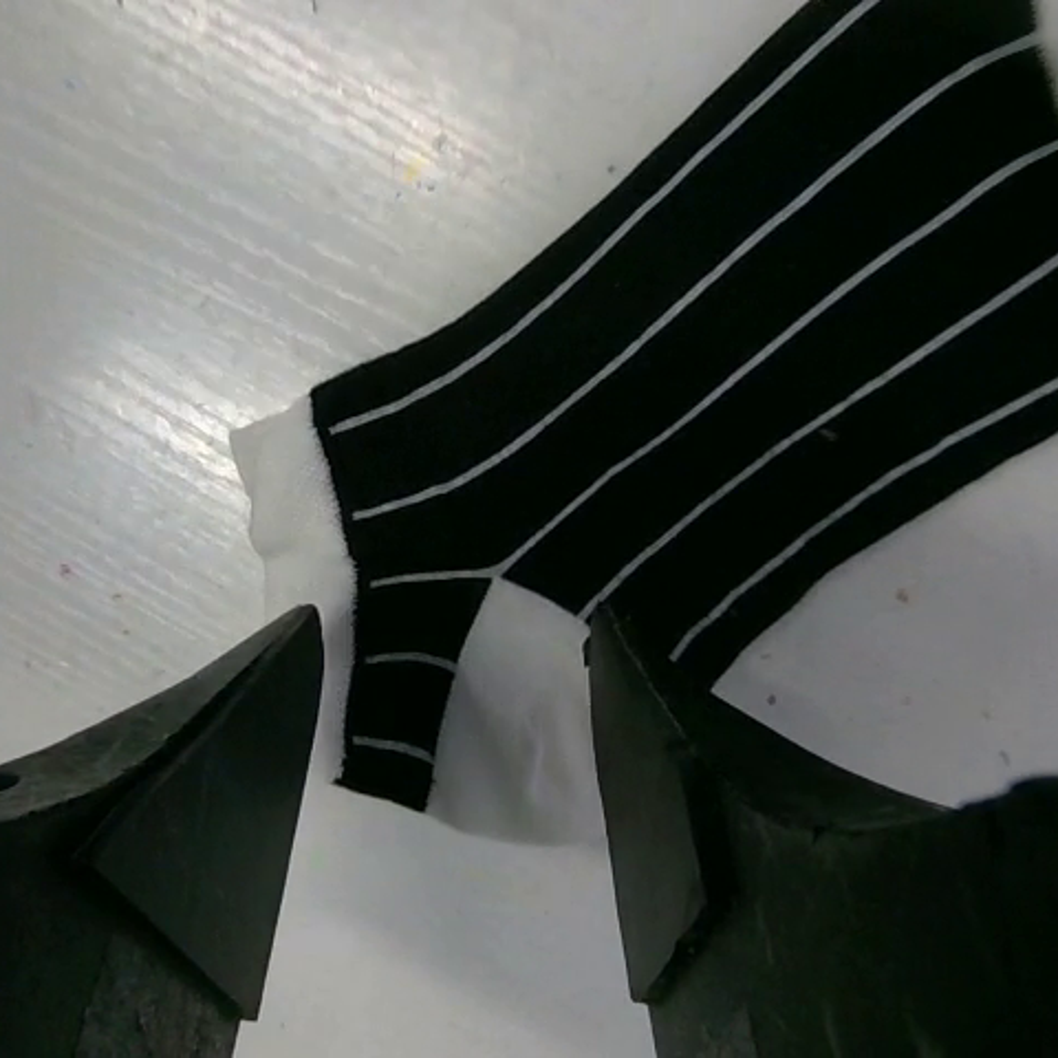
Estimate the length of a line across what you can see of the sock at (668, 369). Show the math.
Real size ≈ 7.9 cm
Edges: (570, 231), (816, 578)
Size in pixels = √((816 - 570)² + (578 - 231)²) = 425 px
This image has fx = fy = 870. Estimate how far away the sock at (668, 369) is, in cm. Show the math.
Depth = focal length · real size / size in pixels = 870 · 7.9 / 425 = 16.2 cm
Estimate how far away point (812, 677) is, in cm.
16.9
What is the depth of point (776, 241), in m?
0.149
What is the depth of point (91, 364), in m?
0.166
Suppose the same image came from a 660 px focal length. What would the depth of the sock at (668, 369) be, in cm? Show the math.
Depth = focal length · real size / size in pixels = 660 · 7.9 / 425 = 12.3 cm
